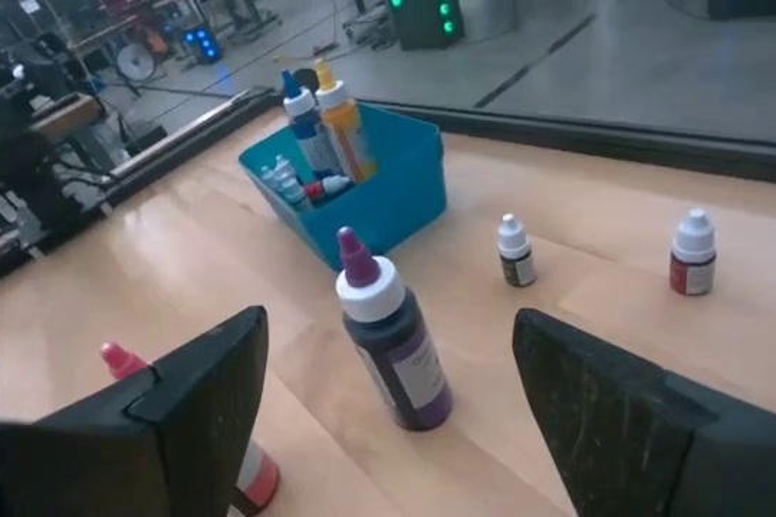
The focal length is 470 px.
Input: Towing the white ribbed cap at <693, 241> and the orange-bodied bottle at <342, 122> away from the lens together, is the orange-bodied bottle at <342, 122> the trailing one?
Output: No
Input: Suppose a sound pulse were emitted from the camera. Which would it hit later, the purple-tipped bottle at <384, 318> or the orange-bodied bottle at <342, 122>?
Output: The orange-bodied bottle
Input: To bring the white ribbed cap at <693, 241> horizontally closer to the purple-tipped bottle at <384, 318>, is moving it leftward in the image the wrong way?
Output: No
Input: Looking from the camera, where would a wedge on the white ribbed cap at <693, 241> stop it from drifting sideways into the orange-bodied bottle at <342, 122>, left or right?
Output: Left
Input: Once the picture is rotated 180 degrees, which would have the larger top-origin y pixel value, the orange-bodied bottle at <342, 122> or the purple-tipped bottle at <384, 318>?
Output: The orange-bodied bottle
